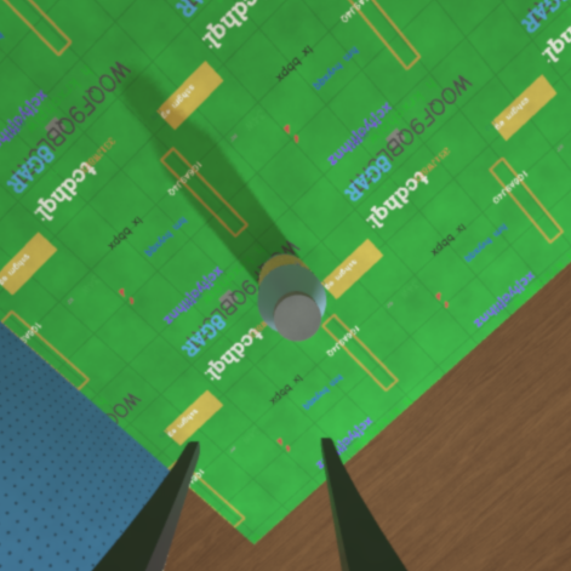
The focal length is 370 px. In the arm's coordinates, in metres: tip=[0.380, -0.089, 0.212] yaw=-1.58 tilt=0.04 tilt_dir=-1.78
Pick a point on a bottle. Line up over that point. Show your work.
Bottle: pixel (293, 306)
Where the gripper would land: (263, 294)
Gap right in the image ≈ 0.021 m
Gap up in the image ≈ 0.026 m (measured parallel to the ground, though from here the point appears below the landing spot)
Image right, in the arm's axes = (cos(yaw), sin(yaw)) = (cos(-1.58), sin(-1.58)) = (-0.009, -1.000)
Image up, in the arm's axes = (-sin(yaw), cos(yaw)) = (1.000, -0.009)
Move = gap right × image right + gap up × image up = 0.021 × (-0.009, -1.000) + 0.026 × (1.000, -0.009) = (0.026, -0.021) m
New position = tip + move = (0.380, -0.089) + (0.026, -0.021) = (0.406, -0.110) m
Distance to move = √(0.026² + (-0.021)²) = 0.033 m
Lined up before moving (within 0.02 m)? 0.033 ≥ 0.02, so no
